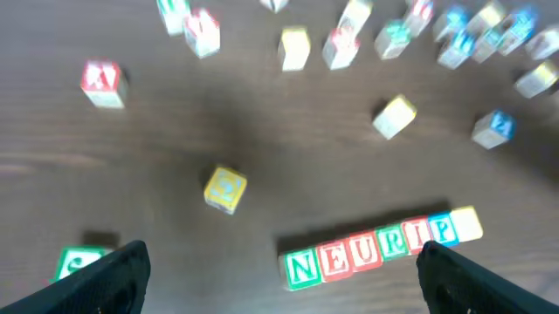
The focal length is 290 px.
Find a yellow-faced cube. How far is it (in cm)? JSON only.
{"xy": [225, 187], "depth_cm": 25.6}
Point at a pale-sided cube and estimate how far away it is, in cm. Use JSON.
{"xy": [495, 126], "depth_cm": 34.8}
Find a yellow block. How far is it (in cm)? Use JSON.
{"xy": [466, 223], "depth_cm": 29.1}
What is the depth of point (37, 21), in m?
0.32
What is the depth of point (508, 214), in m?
0.34
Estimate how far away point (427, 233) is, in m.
0.28
